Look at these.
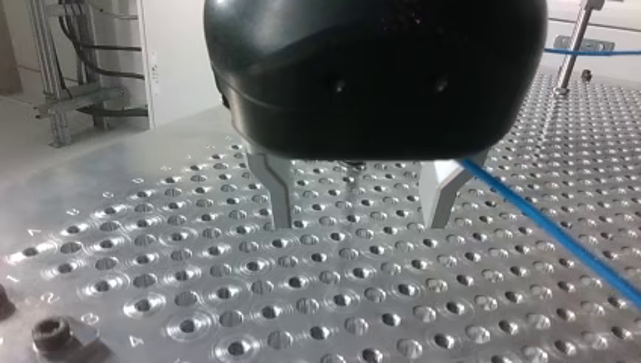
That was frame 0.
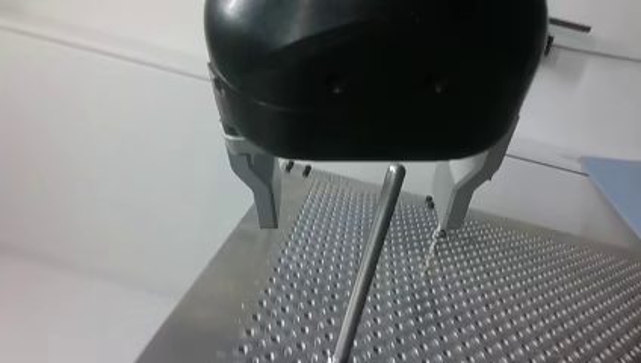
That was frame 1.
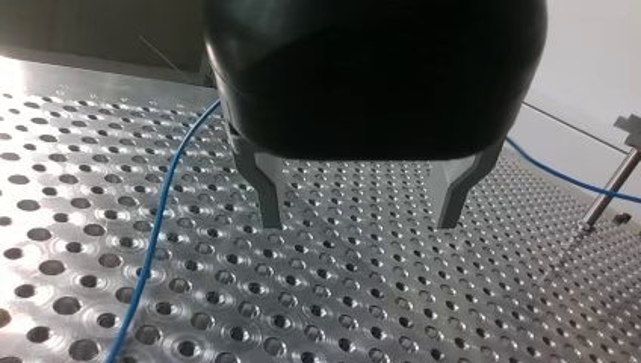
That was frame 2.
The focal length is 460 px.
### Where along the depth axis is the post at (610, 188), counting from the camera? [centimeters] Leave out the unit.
44.1

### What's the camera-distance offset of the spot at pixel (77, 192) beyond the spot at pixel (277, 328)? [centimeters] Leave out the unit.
2.8

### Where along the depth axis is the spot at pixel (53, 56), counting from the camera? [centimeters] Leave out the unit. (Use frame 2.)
211.5

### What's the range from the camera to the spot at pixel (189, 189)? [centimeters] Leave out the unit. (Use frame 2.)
24.7

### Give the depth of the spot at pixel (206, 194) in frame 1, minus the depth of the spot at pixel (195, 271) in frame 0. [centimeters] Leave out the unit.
113.8

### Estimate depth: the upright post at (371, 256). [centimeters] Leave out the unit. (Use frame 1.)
30.5

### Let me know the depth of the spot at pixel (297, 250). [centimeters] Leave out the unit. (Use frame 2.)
24.0

